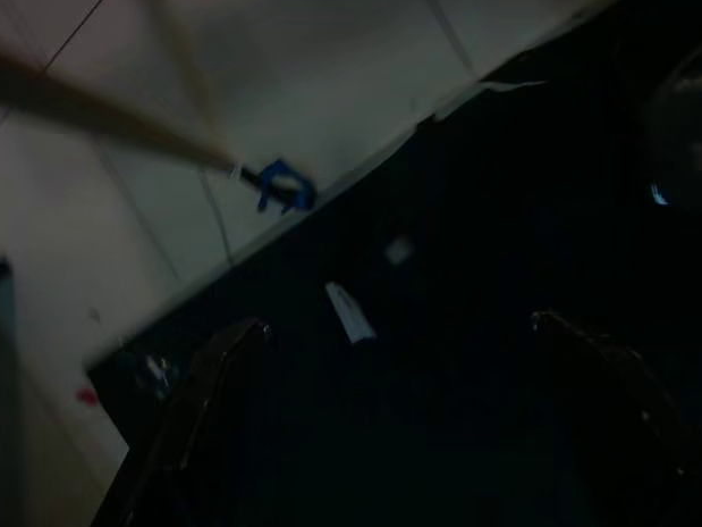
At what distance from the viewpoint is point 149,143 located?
0.448 m

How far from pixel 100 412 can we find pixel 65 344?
0.132 metres

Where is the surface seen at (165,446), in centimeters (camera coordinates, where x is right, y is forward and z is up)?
(-2.8, 7.0, -2.7)

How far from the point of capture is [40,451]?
866mm

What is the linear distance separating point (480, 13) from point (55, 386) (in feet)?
2.902

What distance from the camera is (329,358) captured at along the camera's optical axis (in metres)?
0.634

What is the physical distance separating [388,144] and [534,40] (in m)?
0.189

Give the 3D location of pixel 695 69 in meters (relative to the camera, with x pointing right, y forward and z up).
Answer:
(0.343, 0.451, 0.192)

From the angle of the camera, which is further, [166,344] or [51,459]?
[51,459]

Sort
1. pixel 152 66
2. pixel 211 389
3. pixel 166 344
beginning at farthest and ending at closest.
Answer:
pixel 166 344 > pixel 152 66 > pixel 211 389

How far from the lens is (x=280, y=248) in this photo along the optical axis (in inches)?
24.16

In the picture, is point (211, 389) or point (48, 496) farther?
point (48, 496)

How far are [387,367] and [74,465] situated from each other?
2.127 feet

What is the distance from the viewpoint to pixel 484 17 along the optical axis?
1.606 feet

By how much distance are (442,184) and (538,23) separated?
0.631 feet

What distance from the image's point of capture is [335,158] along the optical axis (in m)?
0.565

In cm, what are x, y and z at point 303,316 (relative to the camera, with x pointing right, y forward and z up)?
(-6.4, 62.9, -7.1)

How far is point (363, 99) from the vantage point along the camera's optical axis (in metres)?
0.541

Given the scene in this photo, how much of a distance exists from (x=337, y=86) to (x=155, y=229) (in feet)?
1.089

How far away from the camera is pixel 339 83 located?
0.544 metres

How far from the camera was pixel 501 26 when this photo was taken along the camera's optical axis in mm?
487

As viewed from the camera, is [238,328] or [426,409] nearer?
[238,328]

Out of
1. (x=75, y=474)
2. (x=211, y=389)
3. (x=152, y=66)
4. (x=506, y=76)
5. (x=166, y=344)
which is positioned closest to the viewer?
(x=211, y=389)
